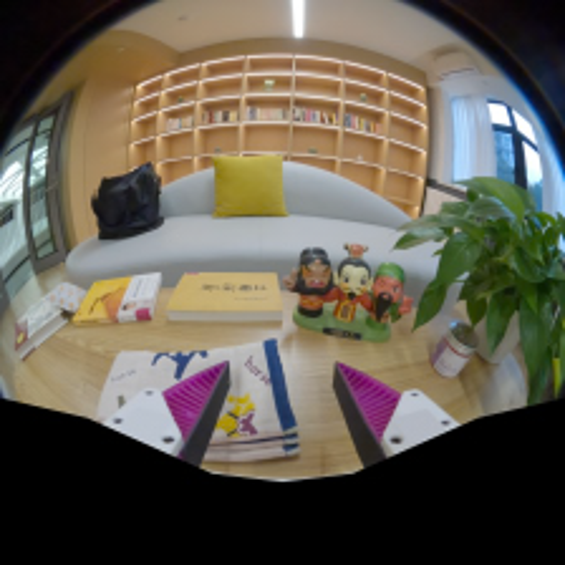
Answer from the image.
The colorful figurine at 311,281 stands 4.5 inches high.
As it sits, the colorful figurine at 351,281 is 5.0 inches tall.
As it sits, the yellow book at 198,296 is 1.0 inches tall.
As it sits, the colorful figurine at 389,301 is 4.3 inches tall.
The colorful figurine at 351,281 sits 12.6 inches from the camera.
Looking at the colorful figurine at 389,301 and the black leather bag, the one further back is the black leather bag.
